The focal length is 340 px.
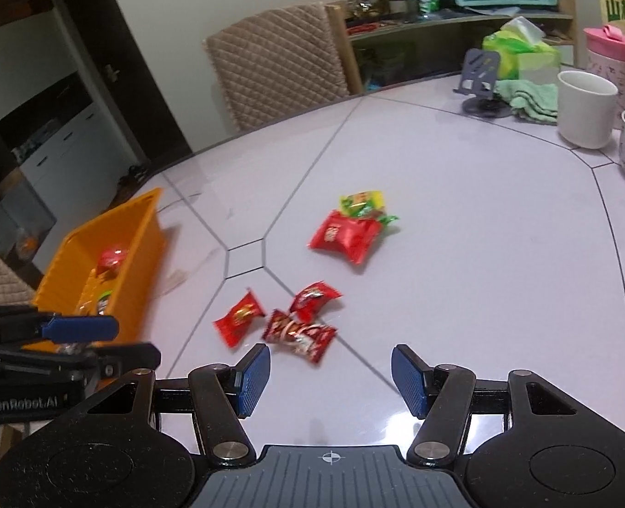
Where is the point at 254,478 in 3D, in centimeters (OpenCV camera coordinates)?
(-1.0, 3.8, 4.9)

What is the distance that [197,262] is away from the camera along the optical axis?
1.307ft

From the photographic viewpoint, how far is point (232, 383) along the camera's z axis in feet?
0.304

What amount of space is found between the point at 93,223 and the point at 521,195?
566 mm

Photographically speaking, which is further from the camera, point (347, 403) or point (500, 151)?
point (500, 151)

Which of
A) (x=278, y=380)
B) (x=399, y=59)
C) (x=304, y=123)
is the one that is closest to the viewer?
(x=278, y=380)

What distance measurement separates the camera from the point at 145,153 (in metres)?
3.040

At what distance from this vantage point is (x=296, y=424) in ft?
0.740

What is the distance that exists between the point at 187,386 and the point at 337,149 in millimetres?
443

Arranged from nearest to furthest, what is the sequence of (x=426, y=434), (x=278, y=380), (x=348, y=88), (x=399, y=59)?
(x=426, y=434) < (x=278, y=380) < (x=348, y=88) < (x=399, y=59)

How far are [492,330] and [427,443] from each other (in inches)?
8.01

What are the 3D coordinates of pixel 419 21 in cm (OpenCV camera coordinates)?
(32.0, -73.3, 85.8)

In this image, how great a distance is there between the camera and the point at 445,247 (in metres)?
0.294

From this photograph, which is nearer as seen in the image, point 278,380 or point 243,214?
point 278,380

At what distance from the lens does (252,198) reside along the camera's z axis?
45.6 centimetres

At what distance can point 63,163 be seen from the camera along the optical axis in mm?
2012

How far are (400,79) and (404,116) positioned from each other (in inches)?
36.31

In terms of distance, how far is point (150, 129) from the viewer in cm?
286.9

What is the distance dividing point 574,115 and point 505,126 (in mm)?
113

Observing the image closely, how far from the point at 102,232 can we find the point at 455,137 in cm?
52.8

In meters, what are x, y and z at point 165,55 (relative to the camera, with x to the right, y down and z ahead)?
(-0.630, -0.838, 1.177)

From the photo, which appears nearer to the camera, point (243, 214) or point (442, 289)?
point (442, 289)

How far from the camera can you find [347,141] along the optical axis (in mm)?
490
